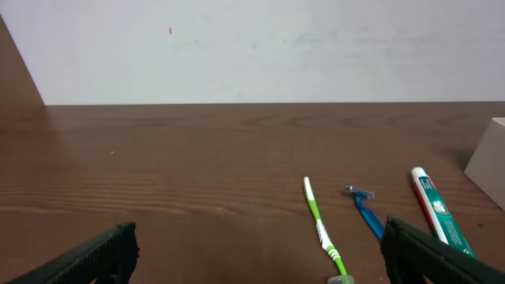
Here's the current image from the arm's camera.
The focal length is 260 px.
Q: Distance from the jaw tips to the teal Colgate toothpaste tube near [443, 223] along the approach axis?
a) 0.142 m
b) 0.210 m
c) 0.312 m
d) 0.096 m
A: a) 0.142 m
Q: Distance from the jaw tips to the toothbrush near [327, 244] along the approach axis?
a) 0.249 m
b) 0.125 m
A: b) 0.125 m
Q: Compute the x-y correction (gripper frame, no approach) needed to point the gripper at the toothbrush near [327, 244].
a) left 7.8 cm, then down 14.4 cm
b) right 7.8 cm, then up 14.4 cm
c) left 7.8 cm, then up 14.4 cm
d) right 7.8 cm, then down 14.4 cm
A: d) right 7.8 cm, then down 14.4 cm
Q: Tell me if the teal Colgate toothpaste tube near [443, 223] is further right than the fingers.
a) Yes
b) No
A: a) Yes
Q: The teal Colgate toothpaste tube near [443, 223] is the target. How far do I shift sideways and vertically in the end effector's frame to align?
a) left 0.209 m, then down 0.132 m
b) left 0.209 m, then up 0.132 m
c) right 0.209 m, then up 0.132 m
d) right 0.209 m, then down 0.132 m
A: d) right 0.209 m, then down 0.132 m
